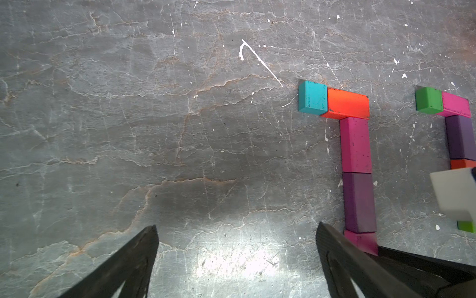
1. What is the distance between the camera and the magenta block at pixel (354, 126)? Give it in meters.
The camera is 0.197 meters from the magenta block at pixel (354, 126).
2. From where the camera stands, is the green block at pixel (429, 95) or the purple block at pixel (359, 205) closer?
The purple block.
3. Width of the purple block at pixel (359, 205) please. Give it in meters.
It's about 0.032 meters across.
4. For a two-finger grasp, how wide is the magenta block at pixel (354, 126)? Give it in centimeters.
Close to 3.3 centimeters.
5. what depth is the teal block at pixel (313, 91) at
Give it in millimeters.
It's 190 millimeters away.
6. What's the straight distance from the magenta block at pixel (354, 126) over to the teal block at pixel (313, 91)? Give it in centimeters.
My estimate is 6.4 centimeters.
